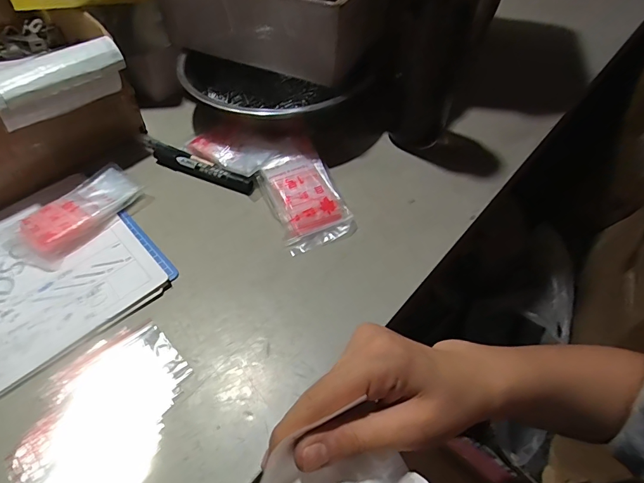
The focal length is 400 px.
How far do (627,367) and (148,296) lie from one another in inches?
16.07

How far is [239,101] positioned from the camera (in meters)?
0.54

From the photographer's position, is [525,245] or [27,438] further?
[525,245]

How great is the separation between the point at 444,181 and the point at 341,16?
208 mm

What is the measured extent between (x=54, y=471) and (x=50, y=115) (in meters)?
0.34

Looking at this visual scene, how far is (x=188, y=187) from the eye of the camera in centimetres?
44.9

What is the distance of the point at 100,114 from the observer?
0.47 meters

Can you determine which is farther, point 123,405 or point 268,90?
point 268,90

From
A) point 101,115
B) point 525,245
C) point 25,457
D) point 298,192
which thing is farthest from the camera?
point 525,245

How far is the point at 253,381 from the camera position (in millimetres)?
309

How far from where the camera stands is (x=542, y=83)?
2.775 ft

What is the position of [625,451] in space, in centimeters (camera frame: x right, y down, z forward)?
(23.5, 16.4, 34.1)

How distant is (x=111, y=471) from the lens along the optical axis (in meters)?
0.26

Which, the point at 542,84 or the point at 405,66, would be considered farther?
the point at 542,84

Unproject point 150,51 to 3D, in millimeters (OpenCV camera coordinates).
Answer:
(-239, -264, 539)

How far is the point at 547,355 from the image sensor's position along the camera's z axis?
339 millimetres

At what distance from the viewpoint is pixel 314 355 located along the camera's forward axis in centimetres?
33.5

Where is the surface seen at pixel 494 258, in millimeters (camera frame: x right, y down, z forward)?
(407, 42, 1012)

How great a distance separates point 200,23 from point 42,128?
0.23m

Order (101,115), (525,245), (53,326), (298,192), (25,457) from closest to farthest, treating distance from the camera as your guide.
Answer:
(25,457) → (53,326) → (298,192) → (101,115) → (525,245)

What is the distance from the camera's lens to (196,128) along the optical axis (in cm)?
52.8

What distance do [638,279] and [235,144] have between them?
60.3 centimetres

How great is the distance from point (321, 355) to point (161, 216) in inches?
9.05
